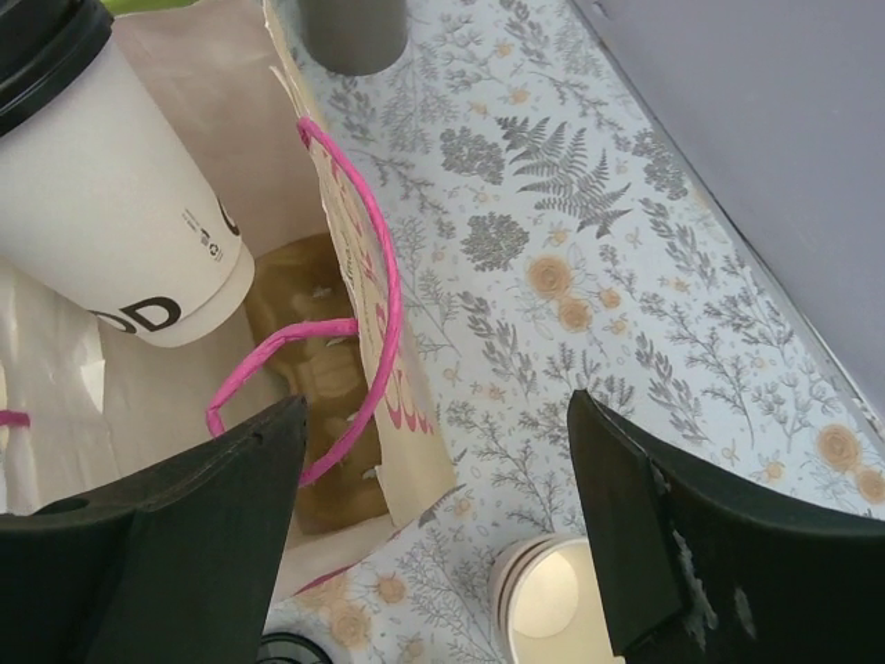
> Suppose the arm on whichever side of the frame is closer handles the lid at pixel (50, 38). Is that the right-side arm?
no
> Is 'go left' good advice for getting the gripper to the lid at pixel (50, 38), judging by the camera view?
yes
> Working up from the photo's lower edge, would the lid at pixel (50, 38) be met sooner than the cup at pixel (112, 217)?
no
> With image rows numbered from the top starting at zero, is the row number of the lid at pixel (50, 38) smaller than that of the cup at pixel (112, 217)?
yes
